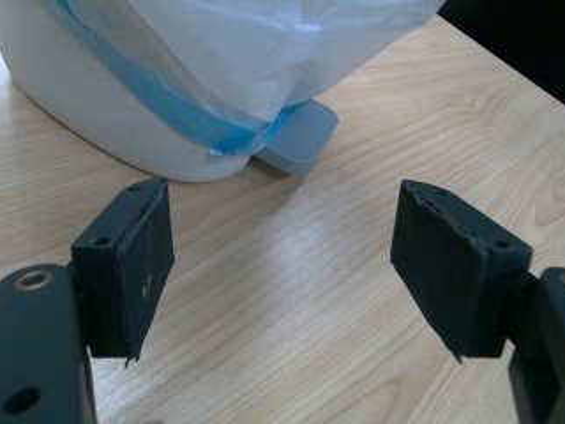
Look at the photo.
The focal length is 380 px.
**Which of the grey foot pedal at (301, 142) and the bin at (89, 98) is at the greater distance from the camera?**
The grey foot pedal lies farther out.

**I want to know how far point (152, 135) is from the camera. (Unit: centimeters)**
Roughly 18.9 centimeters from the viewpoint.

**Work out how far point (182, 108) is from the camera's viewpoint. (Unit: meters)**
Around 0.168 meters.

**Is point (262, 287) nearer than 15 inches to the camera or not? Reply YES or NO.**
YES

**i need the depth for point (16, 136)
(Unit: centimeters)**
20.2 centimeters.

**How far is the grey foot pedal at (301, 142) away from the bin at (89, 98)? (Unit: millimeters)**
Just about 119 millimeters.

